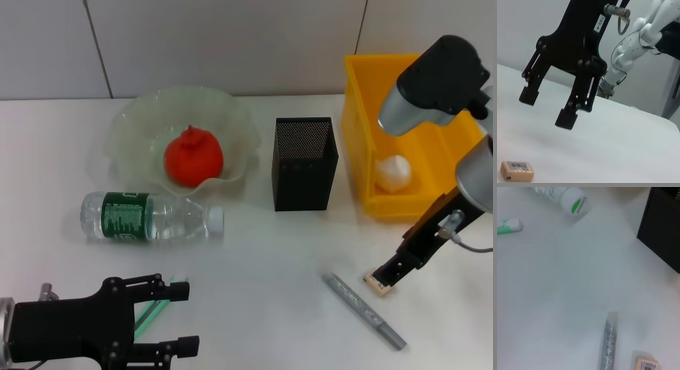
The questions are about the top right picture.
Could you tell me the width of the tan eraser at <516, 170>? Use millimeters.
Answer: 21mm
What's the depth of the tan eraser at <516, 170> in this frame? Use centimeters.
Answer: 41.6cm
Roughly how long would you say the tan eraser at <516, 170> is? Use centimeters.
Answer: 3.7cm
